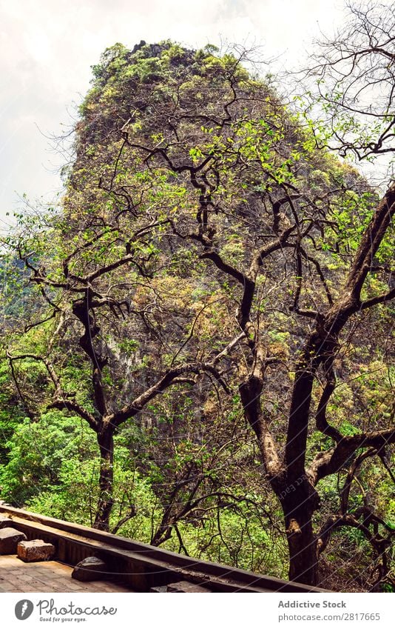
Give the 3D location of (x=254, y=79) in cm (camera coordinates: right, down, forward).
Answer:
(101, -412, 955)

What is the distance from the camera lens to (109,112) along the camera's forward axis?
1144cm

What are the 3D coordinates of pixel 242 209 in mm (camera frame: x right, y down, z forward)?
(706, -1657, 8570)

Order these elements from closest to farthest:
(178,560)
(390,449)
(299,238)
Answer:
(178,560), (299,238), (390,449)

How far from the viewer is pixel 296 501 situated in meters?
4.67

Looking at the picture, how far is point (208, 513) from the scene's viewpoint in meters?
6.84

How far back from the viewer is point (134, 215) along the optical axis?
7.07m

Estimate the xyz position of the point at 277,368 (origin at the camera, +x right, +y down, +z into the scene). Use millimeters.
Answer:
(1207, 812, 8172)

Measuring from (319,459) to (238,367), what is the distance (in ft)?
5.19

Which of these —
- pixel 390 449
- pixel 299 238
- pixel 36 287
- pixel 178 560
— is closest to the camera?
pixel 178 560

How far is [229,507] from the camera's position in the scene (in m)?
6.26

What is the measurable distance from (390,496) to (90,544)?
415 cm

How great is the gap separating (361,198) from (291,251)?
4.22 feet

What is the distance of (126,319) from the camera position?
9414mm

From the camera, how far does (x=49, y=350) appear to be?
7160mm

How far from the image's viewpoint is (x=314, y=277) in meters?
8.22

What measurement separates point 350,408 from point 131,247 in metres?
4.04

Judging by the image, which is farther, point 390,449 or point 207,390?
point 207,390

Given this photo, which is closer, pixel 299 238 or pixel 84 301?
pixel 299 238

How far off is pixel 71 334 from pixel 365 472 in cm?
604

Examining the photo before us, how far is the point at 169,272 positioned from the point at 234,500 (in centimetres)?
384

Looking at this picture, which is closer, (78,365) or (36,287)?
(36,287)

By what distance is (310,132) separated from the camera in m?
5.46
